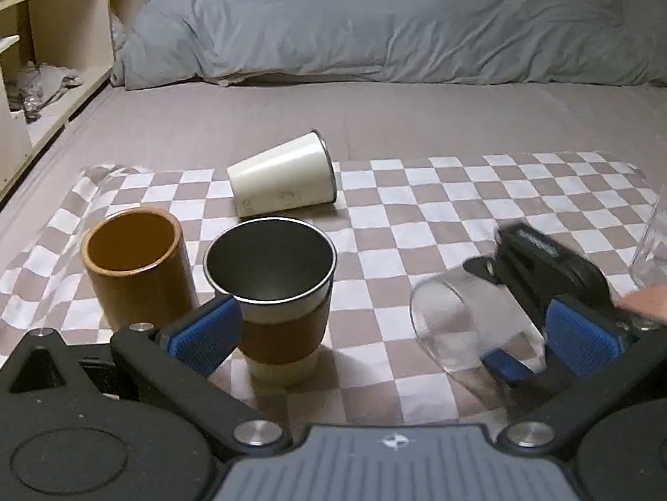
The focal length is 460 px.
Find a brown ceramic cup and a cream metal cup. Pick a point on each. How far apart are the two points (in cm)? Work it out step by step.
Brown ceramic cup: pixel (153, 293), depth ≈ 24.1 cm
Cream metal cup: pixel (287, 176), depth ≈ 46.2 cm
Difference across the image ≈ 8.3 cm
Depth difference = 46.2 − 24.1 = 22.1 cm
Total distance = √(difference across the image² + depth difference²) = √(8.3² + 22.1²) = 23.6 cm
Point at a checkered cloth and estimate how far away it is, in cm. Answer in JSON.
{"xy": [400, 223], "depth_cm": 49.4}
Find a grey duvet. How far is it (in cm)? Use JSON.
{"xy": [390, 8], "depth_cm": 111.0}
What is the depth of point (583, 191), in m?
0.575
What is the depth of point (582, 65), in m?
1.231
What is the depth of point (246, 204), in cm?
45.8
